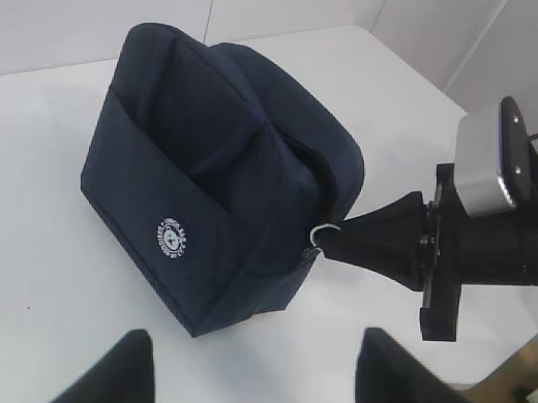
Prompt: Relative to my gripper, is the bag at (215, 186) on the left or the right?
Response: left

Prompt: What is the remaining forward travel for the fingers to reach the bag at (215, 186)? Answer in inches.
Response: about 10.8 inches

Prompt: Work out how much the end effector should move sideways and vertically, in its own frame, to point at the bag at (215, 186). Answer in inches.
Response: 1.1 inches to the left; 1.4 inches down

